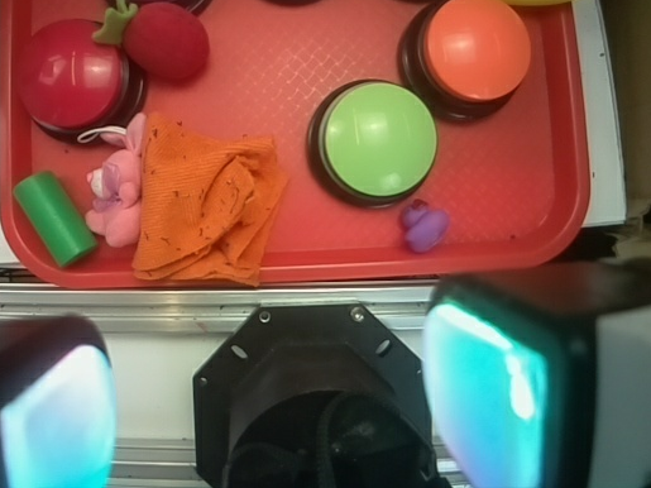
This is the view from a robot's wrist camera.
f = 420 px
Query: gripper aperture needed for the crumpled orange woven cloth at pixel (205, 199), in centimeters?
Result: 8.8
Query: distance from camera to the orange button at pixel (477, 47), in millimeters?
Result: 270
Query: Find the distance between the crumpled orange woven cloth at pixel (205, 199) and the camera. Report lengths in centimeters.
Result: 25.6
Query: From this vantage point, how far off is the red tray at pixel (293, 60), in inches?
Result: 11.6
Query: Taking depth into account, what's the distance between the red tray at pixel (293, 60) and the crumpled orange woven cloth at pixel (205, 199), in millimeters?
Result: 120
